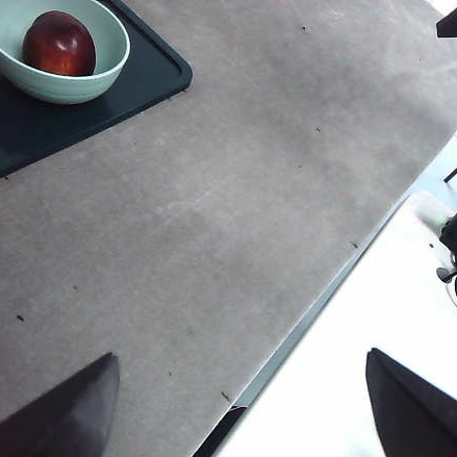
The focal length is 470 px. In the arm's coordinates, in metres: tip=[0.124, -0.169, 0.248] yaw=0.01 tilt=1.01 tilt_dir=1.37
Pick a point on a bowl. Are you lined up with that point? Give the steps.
Bowl: at (112, 57)
Spot straight below the gripper: below the picture
Gap right in the picture ~ -0.073 m
Gap up in the picture ~ 0.360 m
Picture right, in the arm's axes = (cos(yaw), sin(yaw)) = (cos(0.01), sin(0.01)) = (1.000, 0.010)
Picture up, in the arm's axes = (-sin(yaw), cos(yaw)) = (-0.010, 1.000)
Move = gap right * picture right + gap up * picture up = -0.073 * (1.000, 0.010) + 0.360 * (-0.010, 1.000) = (-0.077, 0.359) m
Goal = tip + move = (0.124, -0.169) + (-0.077, 0.359) = (0.047, 0.190) m
Distance to move = sqrt((-0.077)**2 + 0.359**2) = 0.367 m
Lined up (within 0.02 m)? 0.367 >= 0.02, so no
